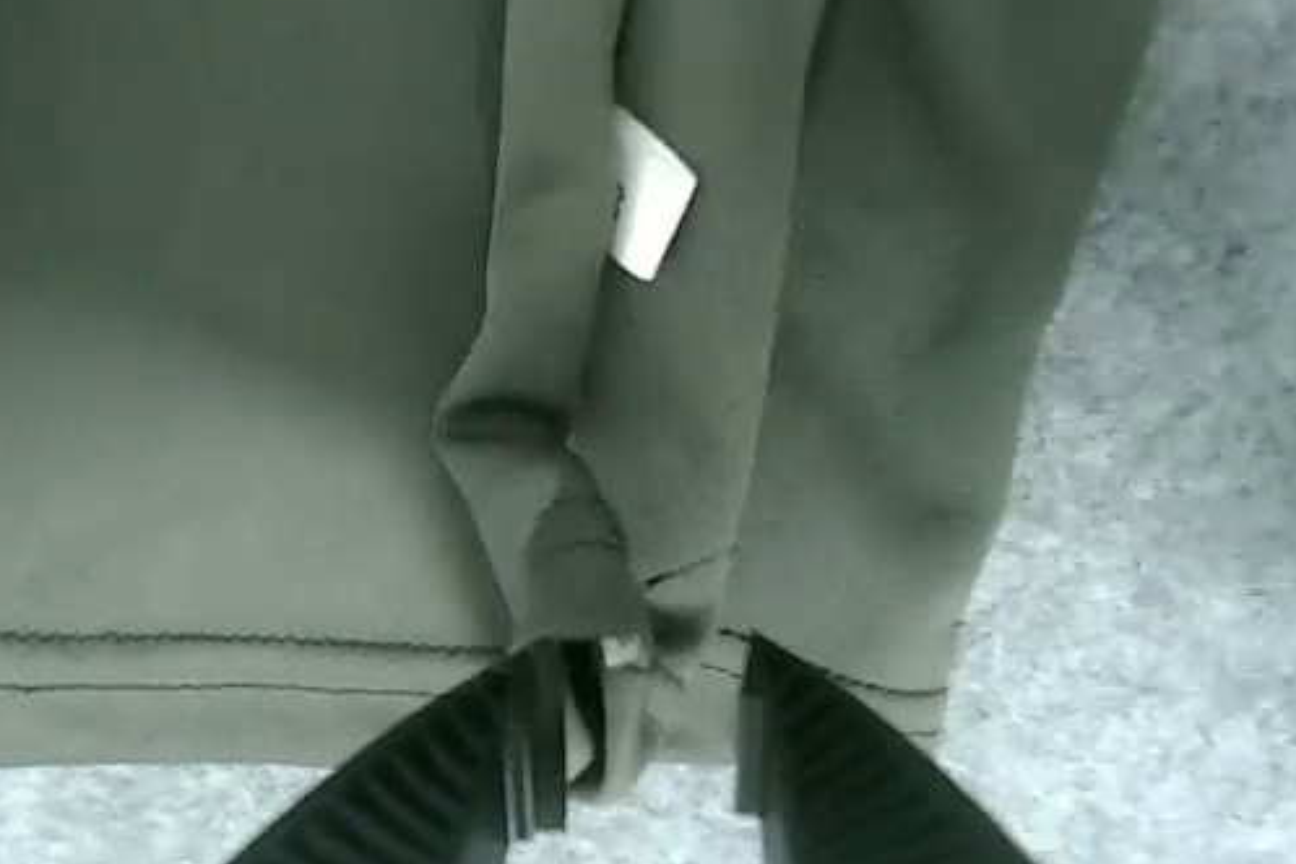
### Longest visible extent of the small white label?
roughly 0.017 m

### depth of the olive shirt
roughly 0.146 m

